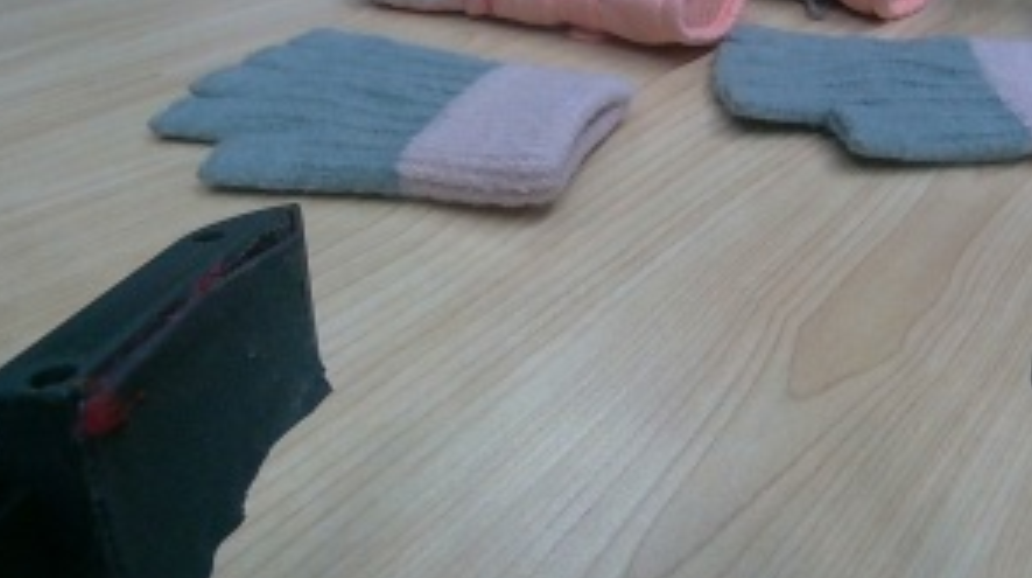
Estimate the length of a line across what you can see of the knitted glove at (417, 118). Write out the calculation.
Physical size ≈ 15.9 cm
Opposite edges: (177, 102), (610, 132)
Apparent size = √((610 - 177)² + (132 - 102)²) = 434 px
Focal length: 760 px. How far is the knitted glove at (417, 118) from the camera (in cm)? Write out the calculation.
Depth = focal length × physical size / apparent size = 760 × 15.9 / 434 = 27.8 cm
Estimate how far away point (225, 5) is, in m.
0.380
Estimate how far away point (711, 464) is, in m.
0.158
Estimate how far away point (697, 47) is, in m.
0.342
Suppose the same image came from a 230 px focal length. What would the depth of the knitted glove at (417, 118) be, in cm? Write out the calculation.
Depth = focal length × physical size / apparent size = 230 × 15.9 / 434 = 8.4 cm
